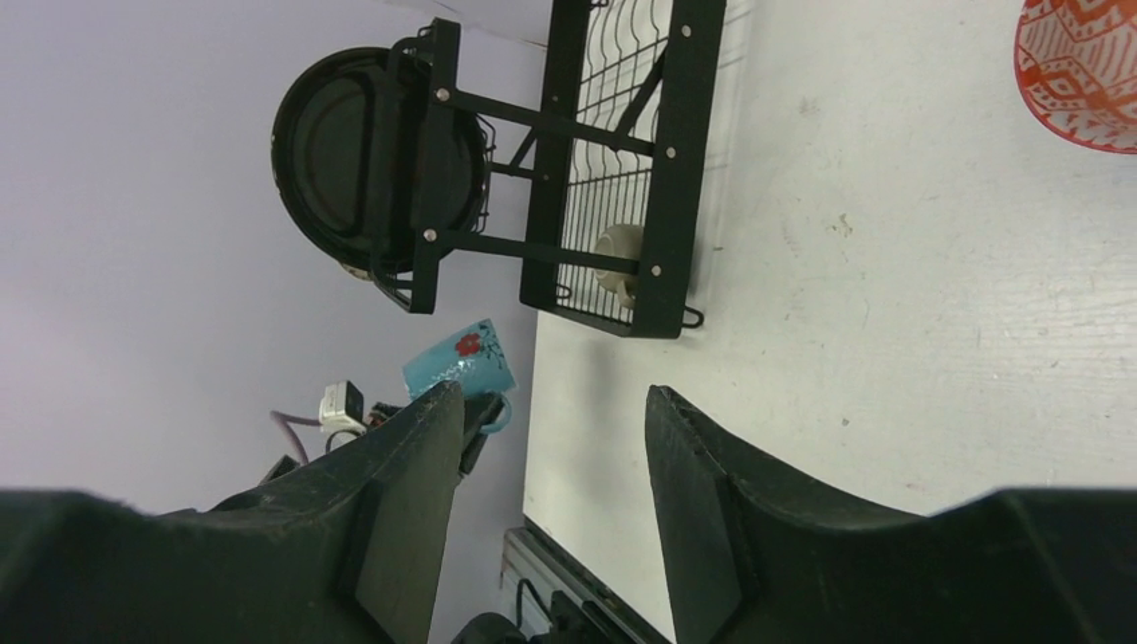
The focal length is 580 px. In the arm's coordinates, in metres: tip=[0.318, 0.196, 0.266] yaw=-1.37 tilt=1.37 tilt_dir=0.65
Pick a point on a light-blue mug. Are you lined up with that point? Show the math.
Light-blue mug: at (463, 358)
Spot straight below the gripper: (1087, 413)
Gap right in the image ≈ -0.421 m
Gap up in the image ≈ 0.069 m
Image right, in the arm's axes = (cos(yaw), sin(yaw)) = (cos(-1.37), sin(-1.37)) = (0.199, -0.980)
Image up, in the arm's axes = (-sin(yaw), cos(yaw)) = (0.980, 0.199)
Move = gap right × image right + gap up × image up = -0.421 × (0.199, -0.980) + 0.069 × (0.980, 0.199) = (-0.016, 0.426) m
Target = tip + move = (0.318, 0.196) + (-0.016, 0.426) = (0.302, 0.622) m
Length of the move = √((-0.016)² + 0.426²) = 0.426 m
Lined up (within 0.02 m)? 0.426 ≥ 0.02, so no
